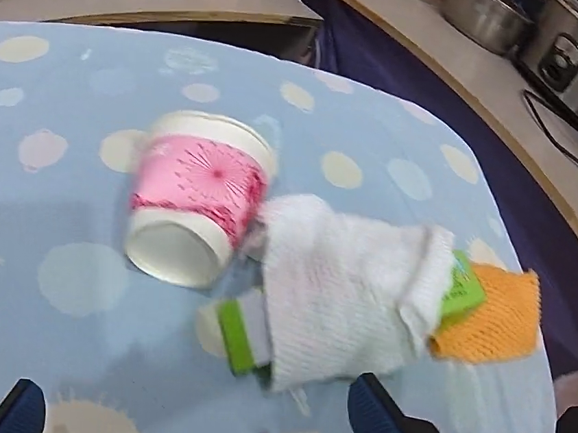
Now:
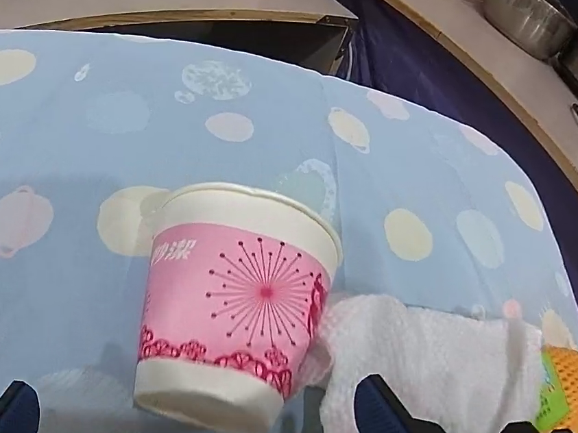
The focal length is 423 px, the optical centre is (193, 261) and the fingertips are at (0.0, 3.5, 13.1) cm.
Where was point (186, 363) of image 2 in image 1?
[162, 209]
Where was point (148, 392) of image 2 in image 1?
[135, 230]
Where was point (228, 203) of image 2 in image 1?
[193, 123]
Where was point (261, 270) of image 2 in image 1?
[213, 160]
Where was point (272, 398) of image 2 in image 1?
[222, 236]
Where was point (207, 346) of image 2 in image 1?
[175, 202]
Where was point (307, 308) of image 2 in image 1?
[247, 186]
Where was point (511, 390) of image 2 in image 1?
[420, 265]
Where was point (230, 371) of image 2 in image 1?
[191, 214]
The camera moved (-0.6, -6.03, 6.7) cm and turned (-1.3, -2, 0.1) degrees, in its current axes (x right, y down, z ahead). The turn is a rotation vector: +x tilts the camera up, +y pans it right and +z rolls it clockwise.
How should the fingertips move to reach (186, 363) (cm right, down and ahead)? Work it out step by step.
Match in image 1: (162, 209)
Lens distortion: small
Without the rotation = (162, 209) rotated by (1.3, 2, -0.1) degrees = (177, 199)
Shift in y = 199 − 363 = -164 px
Pixels from centre = 199 − 261 = -62 px
Depth = (focal length × move down − pixels from centre × move ahead) / shift = (423 × (-6.03) − (-62) × 6.7) / (-164) = (-2550.69 − (-415.4)) / (-164) = -2135.29 / (-164) = 13.0 cm
Right of the camera = (x − centre x) × depth / focal length = (186 − 193) × 13.0 / 423 = -0.2 cm
Down from the camera = (y − centre y) × depth / focal length = (363 − 261) × 13.0 / 423 = 3.1 cm
Offset = (right, down, depth) − fingertips = (-0.2, 3.1, 13.0) − (0.0, 3.5, 13.1) = (-0.2, -0.4, -0.1) cm
Would closing now pinch that exact spot? yes
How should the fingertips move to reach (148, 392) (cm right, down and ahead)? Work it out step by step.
Match in image 1: (135, 230)
Lens distortion: small
Without the rotation = (135, 230) rotated by (1.3, 2, -0.1) degrees = (150, 221)
Shift in y = 221 − 392 = -171 px
Pixels from centre = 221 − 261 = -40 px
Depth = (focal length × move down − pixels from centre × move ahead) / shift = (423 × (-6.03) − (-40) × 6.7) / (-171) = (-2550.69 − (-268)) / (-171) = -2282.69 / (-171) = 13.3 cm
Right of the camera ≈ -1.5 cm
Down from the camera ≈ 4.3 cm
Offset = (right, down, depth) − fingertips = (-1.5, 4.3, 13.3) − (0.0, 3.5, 13.1) = (-1.5, 0.8, 0.2) cm
Would closing now pinch that exact spot? yes
